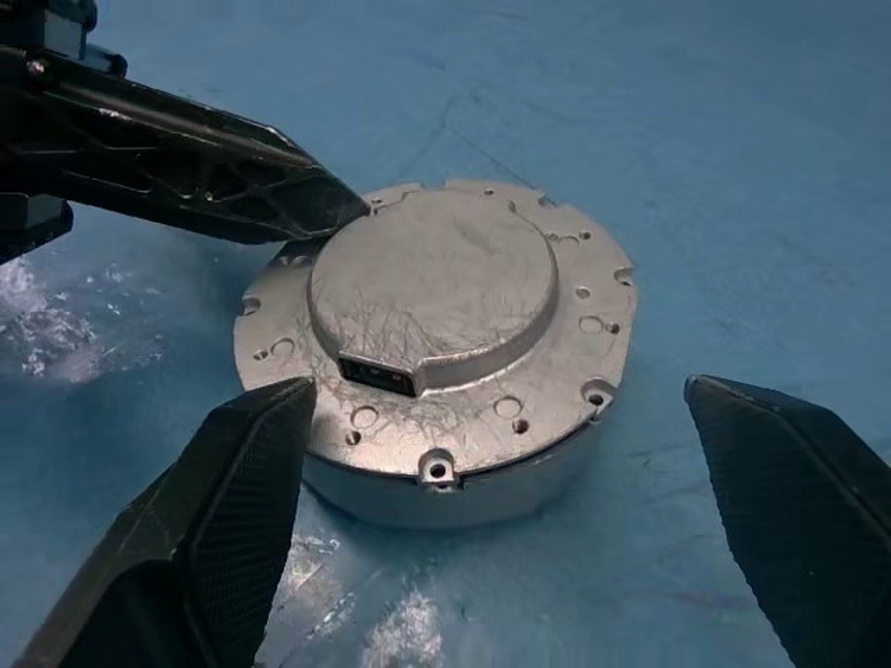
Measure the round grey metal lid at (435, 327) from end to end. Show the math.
Real span ≈ 8.9 cm
Endpoints: (247, 293), (623, 362)
Apparent span = √((623 − 247)² + (362 − 293)²) = 382 px
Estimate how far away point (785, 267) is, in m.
0.19
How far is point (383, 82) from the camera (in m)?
0.27
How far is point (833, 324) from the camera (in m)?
0.18
